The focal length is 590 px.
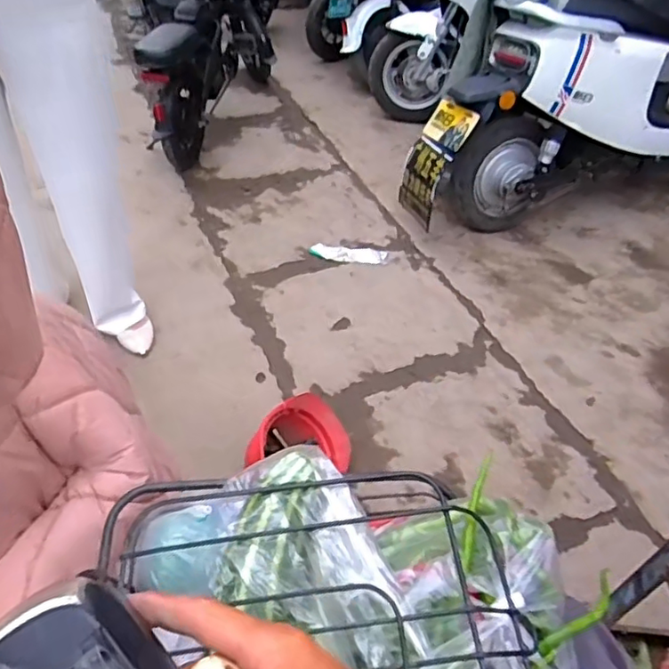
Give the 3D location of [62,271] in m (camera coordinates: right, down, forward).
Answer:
(-0.715, -0.166, 1.524)

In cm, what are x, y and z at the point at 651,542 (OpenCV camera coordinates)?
(67.2, 43.7, 129.4)

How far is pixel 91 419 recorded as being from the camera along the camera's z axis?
531mm

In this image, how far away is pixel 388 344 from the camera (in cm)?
163.2

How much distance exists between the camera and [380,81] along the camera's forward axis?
7.771 feet

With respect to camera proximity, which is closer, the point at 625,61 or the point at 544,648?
the point at 544,648

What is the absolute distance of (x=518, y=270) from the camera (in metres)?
1.842

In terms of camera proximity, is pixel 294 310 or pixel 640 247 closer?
pixel 294 310

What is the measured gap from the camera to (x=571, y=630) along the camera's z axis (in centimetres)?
45.0

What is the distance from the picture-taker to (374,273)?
6.017 feet

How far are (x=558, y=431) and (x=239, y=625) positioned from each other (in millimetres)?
1314

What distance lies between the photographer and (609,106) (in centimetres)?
166.5

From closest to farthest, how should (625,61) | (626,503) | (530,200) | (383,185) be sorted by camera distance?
(626,503)
(625,61)
(530,200)
(383,185)

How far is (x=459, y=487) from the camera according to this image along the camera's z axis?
1.340 meters

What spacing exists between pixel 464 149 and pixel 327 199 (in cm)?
56.1

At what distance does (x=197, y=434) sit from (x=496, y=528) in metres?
0.969

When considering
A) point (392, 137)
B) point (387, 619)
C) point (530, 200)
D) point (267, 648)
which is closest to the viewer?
point (267, 648)

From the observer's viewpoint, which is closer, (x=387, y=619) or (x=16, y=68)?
(x=387, y=619)

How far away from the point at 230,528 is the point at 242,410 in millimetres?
965

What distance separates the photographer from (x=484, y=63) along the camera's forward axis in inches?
68.06

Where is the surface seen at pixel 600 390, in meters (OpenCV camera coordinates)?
(0.691, 0.141, 1.558)

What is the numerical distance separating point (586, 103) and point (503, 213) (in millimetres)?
396

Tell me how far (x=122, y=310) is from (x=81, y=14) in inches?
28.28
